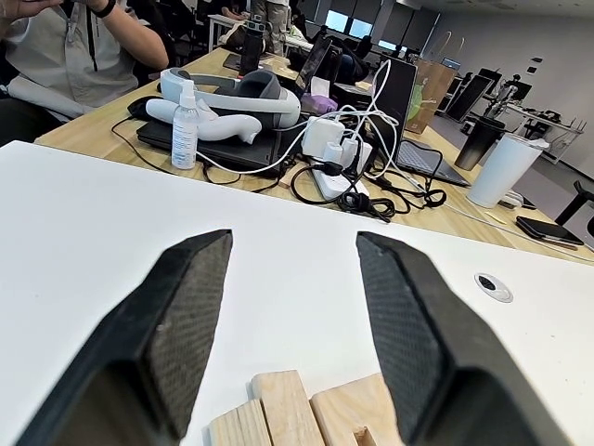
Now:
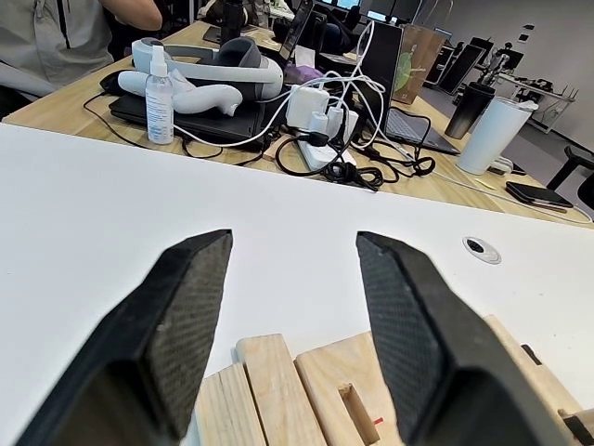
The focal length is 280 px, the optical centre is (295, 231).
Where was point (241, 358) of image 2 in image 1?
[257, 394]
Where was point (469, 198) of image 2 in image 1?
[480, 232]
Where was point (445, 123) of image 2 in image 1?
[455, 154]
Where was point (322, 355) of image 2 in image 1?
[338, 395]
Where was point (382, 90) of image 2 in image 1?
[396, 123]
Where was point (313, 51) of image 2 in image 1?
[328, 82]
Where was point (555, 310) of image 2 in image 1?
[568, 353]
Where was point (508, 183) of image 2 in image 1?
[518, 218]
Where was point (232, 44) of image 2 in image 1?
[254, 75]
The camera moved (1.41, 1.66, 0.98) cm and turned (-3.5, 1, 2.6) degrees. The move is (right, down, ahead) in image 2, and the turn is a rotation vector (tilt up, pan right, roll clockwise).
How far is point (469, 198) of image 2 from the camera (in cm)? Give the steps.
Match in image 1: (480, 232)
Lens distortion: small
Without the rotation = (480, 232) rotated by (3.5, -1, -2.6) degrees = (473, 207)
Parallax in y = 207 - 198 = 9 px, too small to triangulate
Estimated depth ≈ 59.9 cm
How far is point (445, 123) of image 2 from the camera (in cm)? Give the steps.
Match in image 1: (455, 154)
Lens distortion: small
Without the rotation = (455, 154) rotated by (3.5, -1, -2.6) degrees = (448, 129)
Parallax in y = 129 - 123 = 6 px, too small to triangulate
Estimated depth ≈ 107.4 cm
